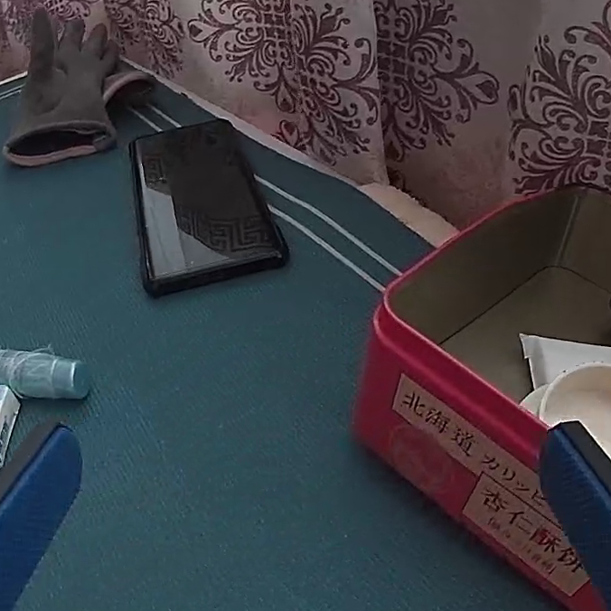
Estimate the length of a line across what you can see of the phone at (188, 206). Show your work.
Real size: about 7.6 cm
Edge pixels: (137, 219), (260, 189)
Size in the image = sqrt((260 - 137)^2 + (219 - 189)^2) = 127 px
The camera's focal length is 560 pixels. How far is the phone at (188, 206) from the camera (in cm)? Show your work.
Depth = focal length * real size / size in the image = 560 * 7.6 / 127 = 33.5 cm
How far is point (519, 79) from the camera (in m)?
0.271
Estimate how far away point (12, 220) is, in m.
0.335
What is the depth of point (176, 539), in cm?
18.4
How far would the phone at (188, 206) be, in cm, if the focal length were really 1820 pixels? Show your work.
Depth = focal length * real size / size in the image = 1820 * 7.6 / 127 = 108.9 cm
